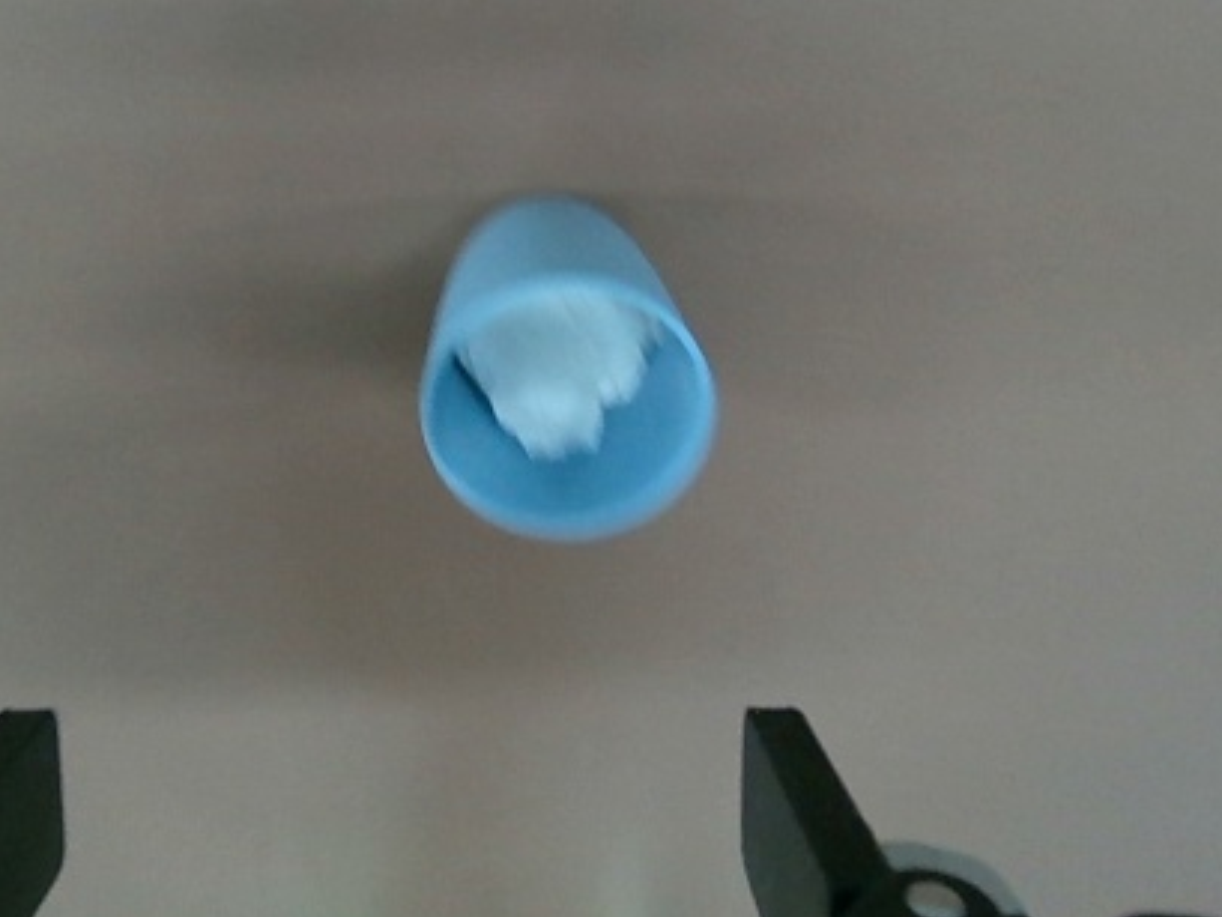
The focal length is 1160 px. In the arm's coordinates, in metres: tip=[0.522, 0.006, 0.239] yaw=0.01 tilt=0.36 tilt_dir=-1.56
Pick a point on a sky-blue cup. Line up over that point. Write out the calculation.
Sky-blue cup: pixel (539, 246)
Where the gripper would land: (444, 157)
Error right in the image ~ 0.030 m
Error up in the image ~ -0.010 m
Image right, in the arm's axes = (cos(yaw), sin(yaw)) = (cos(0.01), sin(0.01)) = (1.000, 0.010)
Image up, in the arm's axes = (-sin(yaw), cos(yaw)) = (-0.010, 1.000)
Move = error right * image right + error up * image up = 0.030 * (1.000, 0.010) + (-0.010) * (-0.010, 1.000) = (0.030, -0.010) m
New position = tip + move = (0.522, 0.006) + (0.030, -0.010) = (0.552, -0.004) m
Length of the move = sqrt(0.030**2 + (-0.010)**2) = 0.032 m
Lined up before moving (within 0.02 m)? 0.032 >= 0.02, so no
